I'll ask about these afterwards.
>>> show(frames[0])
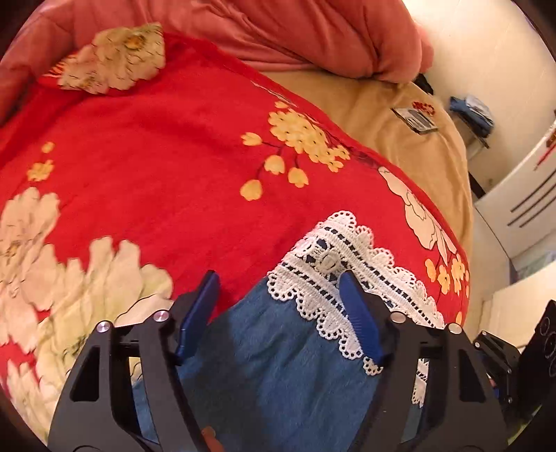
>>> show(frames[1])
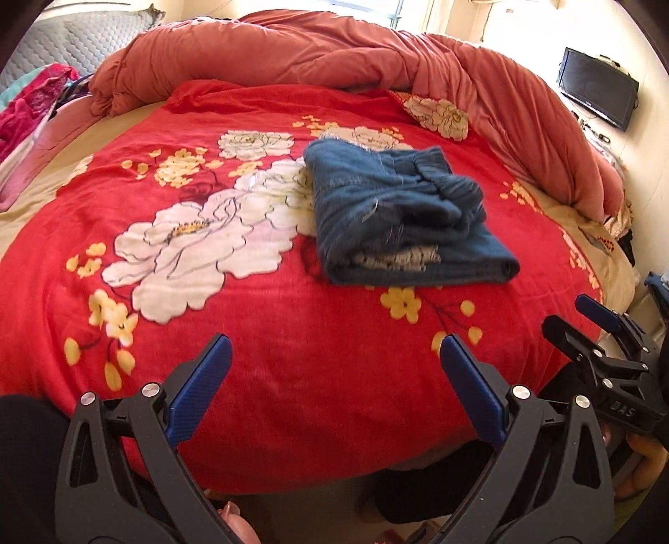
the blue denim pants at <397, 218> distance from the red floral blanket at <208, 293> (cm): 12.3
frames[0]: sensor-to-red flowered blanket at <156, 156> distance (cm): 15.4
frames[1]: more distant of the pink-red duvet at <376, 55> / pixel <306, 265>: pink-red duvet at <376, 55>
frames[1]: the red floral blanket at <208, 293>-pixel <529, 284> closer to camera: red floral blanket at <208, 293>
